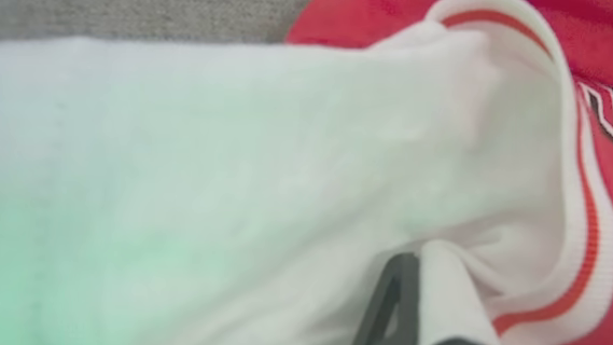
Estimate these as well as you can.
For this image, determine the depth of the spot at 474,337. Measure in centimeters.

The depth is 6.9 cm.

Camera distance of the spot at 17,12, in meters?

Looks like 0.109 m.

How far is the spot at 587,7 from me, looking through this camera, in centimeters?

About 13.0 cm.

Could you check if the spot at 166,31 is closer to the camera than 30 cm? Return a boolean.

true

